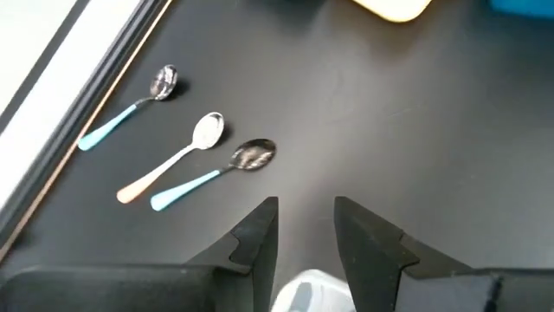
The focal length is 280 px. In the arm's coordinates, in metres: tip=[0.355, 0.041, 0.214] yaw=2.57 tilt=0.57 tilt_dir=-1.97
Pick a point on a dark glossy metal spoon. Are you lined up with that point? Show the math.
Dark glossy metal spoon: at (254, 152)
Where the gripper would land: (310, 215)
Gap right in the image ≈ -0.066 m
Gap up in the image ≈ 0.075 m
Image right, in the arm's axes = (cos(yaw), sin(yaw)) = (cos(2.57), sin(2.57)) = (-0.841, 0.541)
Image up, in the arm's axes = (-sin(yaw), cos(yaw)) = (-0.541, -0.841)
Move = gap right * image right + gap up * image up = -0.066 * (-0.841, 0.541) + 0.075 * (-0.541, -0.841) = (0.015, -0.099) m
Target = tip + move = (0.355, 0.041) + (0.015, -0.099) = (0.370, -0.058) m
Length of the move = sqrt(0.015^2 + (-0.099)^2) = 0.100 m
Lined up (within 0.02 m)? 0.100 >= 0.02, so no
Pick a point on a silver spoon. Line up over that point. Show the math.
Silver spoon: at (164, 81)
Where the gripper would land: (310, 215)
Gap right in the image ≈ -0.187 m
Gap up in the image ≈ 0.172 m
Image right, in the arm's axes = (cos(yaw), sin(yaw)) = (cos(2.57), sin(2.57)) = (-0.841, 0.541)
Image up, in the arm's axes = (-sin(yaw), cos(yaw)) = (-0.541, -0.841)
Move = gap right * image right + gap up * image up = -0.187 * (-0.841, 0.541) + 0.172 * (-0.541, -0.841) = (0.064, -0.246) m
Target = tip + move = (0.355, 0.041) + (0.064, -0.246) = (0.419, -0.205) m
Length of the move = sqrt(0.064^2 + (-0.246)^2) = 0.254 m
Lined up before moving (within 0.02 m)? 0.254 >= 0.02, so no
